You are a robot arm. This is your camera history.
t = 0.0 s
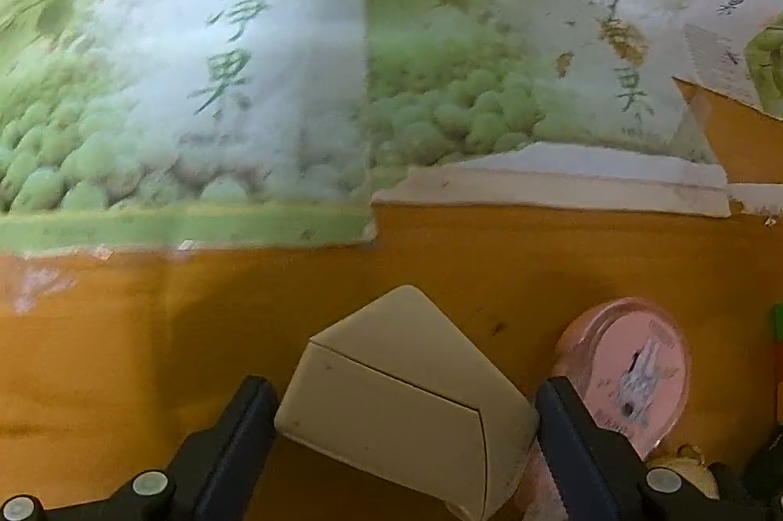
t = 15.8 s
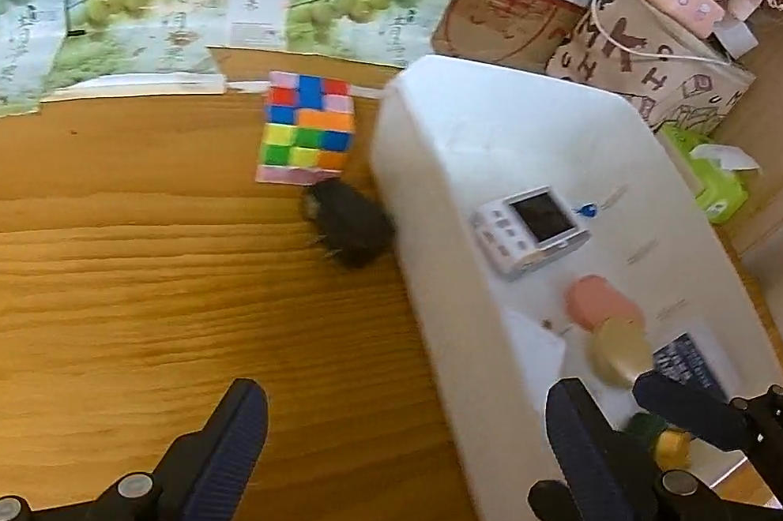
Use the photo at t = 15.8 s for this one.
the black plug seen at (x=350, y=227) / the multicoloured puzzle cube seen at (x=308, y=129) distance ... 6.6 cm
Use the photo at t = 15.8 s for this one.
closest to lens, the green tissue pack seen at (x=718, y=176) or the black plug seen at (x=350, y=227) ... The black plug
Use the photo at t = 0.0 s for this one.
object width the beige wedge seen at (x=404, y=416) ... 4.0 cm
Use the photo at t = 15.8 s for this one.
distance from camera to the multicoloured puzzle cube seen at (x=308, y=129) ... 28.5 cm
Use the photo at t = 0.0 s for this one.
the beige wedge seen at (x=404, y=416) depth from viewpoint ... 10.6 cm
